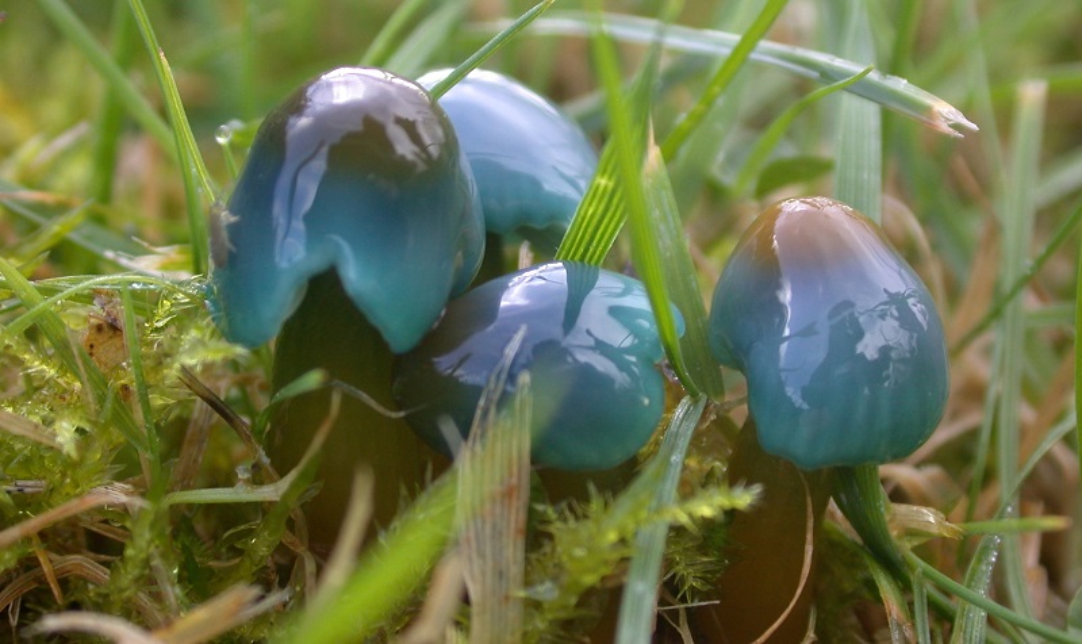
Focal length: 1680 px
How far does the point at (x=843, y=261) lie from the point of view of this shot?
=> I'd estimate 0.104 metres.
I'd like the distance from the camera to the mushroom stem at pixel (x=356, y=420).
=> Depth: 0.110 metres.
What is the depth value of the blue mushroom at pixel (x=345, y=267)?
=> Estimated at 0.100 metres.
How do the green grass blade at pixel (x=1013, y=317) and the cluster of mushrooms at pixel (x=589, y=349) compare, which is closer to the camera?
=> Closer: the cluster of mushrooms
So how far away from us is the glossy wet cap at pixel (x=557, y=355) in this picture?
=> 0.103 metres or so.
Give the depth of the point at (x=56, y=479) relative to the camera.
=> That's 0.108 metres.
